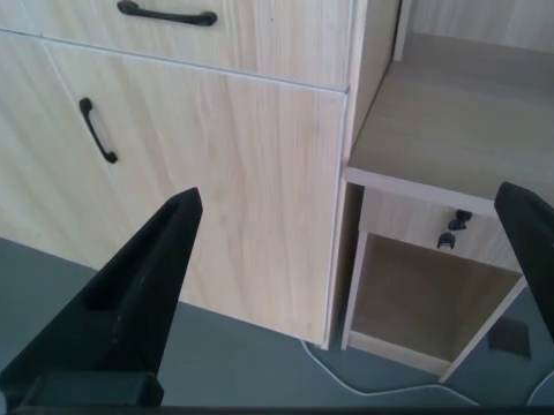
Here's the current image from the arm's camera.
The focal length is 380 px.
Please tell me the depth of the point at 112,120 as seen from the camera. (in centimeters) 62.4
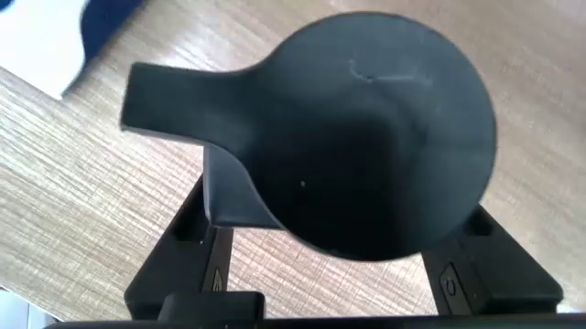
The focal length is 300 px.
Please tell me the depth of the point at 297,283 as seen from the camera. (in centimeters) 18.3
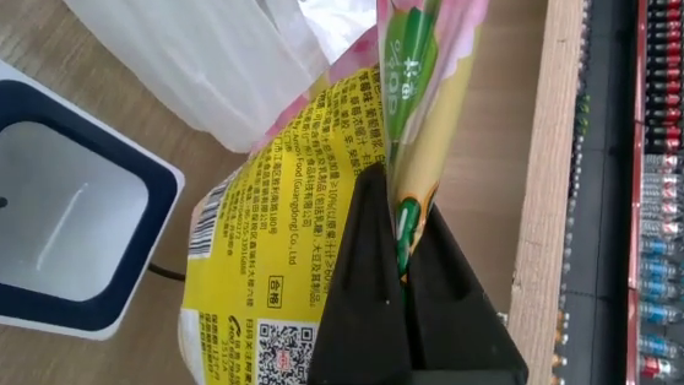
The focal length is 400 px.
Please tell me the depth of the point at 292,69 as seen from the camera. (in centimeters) 25.4
